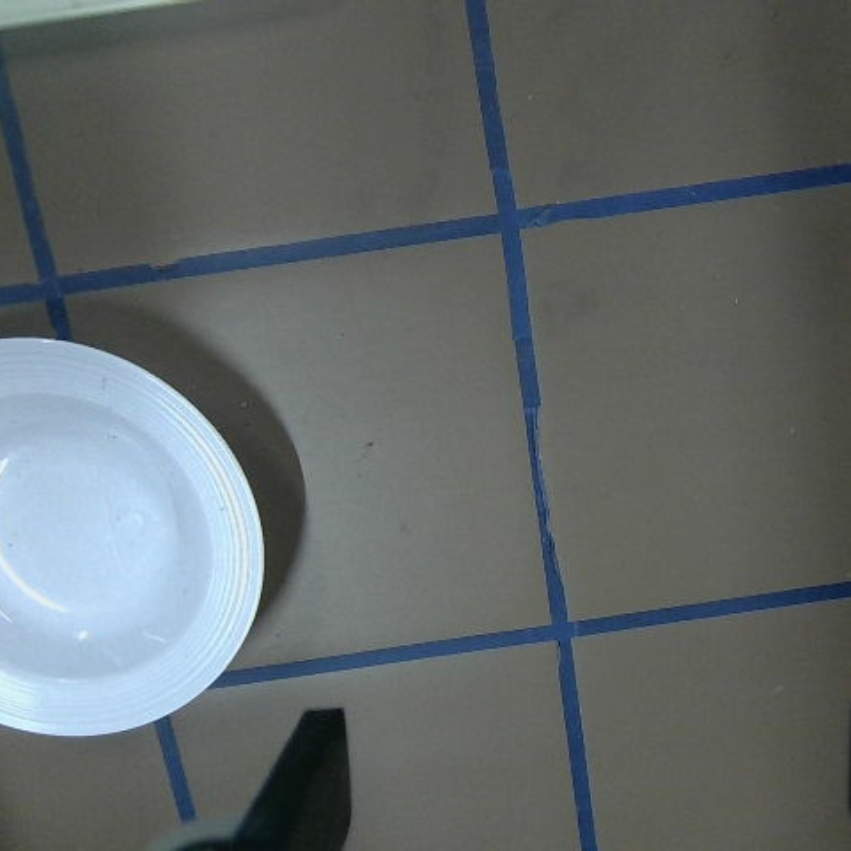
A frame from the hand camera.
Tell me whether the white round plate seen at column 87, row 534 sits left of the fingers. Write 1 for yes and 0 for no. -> 1
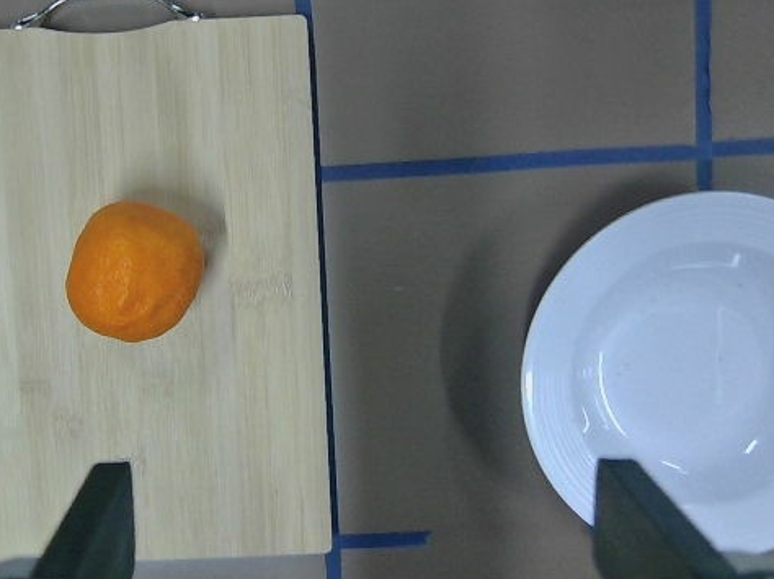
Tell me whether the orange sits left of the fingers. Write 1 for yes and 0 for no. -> 1
